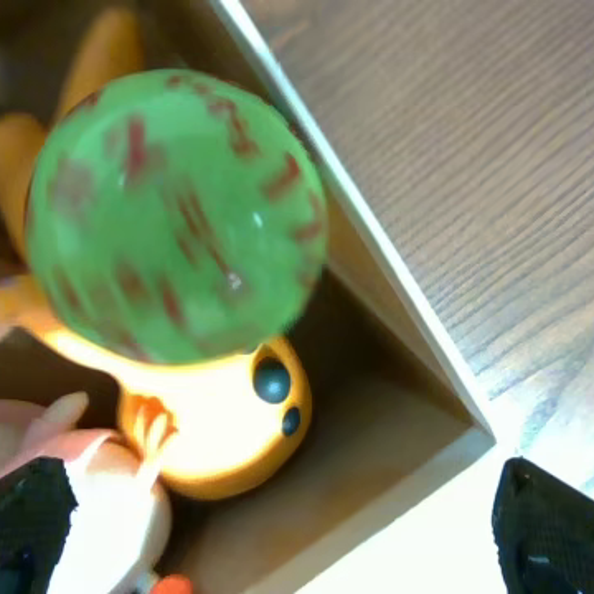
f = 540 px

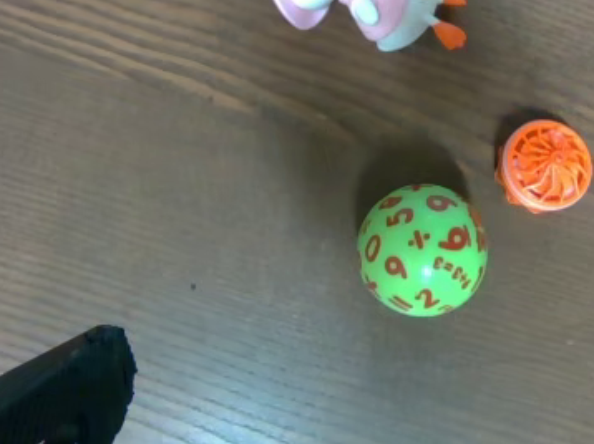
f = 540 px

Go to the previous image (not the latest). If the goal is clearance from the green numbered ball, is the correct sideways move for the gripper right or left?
right

